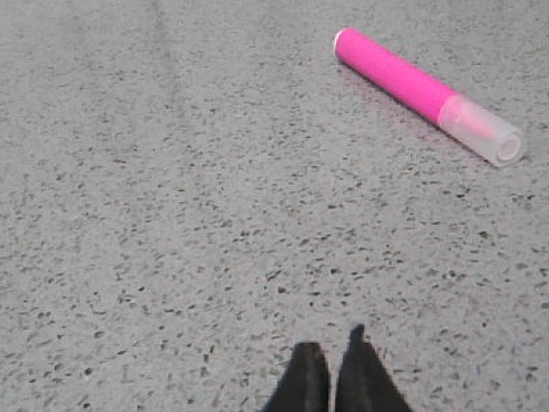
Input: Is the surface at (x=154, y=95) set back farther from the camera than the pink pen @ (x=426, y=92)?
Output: yes
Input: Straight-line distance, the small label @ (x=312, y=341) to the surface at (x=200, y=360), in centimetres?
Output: no small label visible
